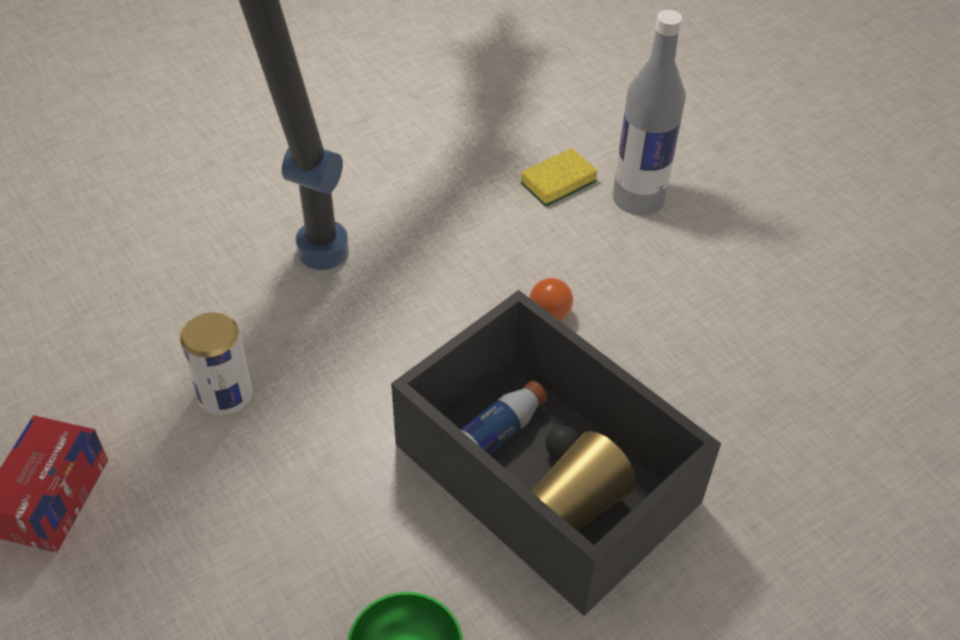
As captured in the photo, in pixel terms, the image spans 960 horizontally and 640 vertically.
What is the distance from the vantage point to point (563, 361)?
4.280 ft

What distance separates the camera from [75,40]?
181.1 centimetres

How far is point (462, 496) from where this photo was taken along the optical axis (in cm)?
124.9

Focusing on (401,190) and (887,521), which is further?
(401,190)

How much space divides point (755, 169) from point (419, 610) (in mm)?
846

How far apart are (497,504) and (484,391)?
0.21 m

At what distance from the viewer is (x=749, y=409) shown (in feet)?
4.45

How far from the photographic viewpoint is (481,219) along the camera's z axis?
1.56m

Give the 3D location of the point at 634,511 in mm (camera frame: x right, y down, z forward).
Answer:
(155, 193, 1125)

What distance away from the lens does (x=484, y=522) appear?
124.2cm

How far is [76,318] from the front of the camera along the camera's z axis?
1.43m

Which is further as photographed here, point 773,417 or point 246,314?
point 246,314

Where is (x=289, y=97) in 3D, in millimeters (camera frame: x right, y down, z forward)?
(-214, -249, 1253)

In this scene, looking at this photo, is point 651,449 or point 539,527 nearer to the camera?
point 539,527

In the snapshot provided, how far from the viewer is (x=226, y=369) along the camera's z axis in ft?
4.17

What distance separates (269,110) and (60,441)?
67.0 cm

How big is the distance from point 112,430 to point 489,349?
0.46m
